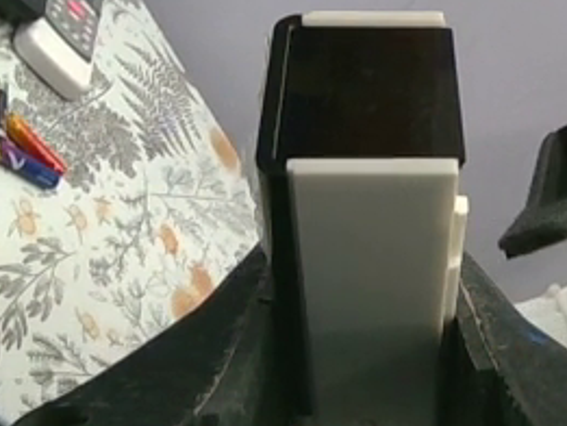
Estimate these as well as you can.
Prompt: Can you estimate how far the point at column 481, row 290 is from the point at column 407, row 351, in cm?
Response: 1.3

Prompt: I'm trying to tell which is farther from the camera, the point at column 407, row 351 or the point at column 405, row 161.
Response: point at column 407, row 351

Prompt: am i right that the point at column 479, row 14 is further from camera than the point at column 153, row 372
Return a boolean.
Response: true

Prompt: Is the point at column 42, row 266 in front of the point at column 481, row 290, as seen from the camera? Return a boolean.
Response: false

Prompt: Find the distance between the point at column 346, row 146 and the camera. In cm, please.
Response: 9.1

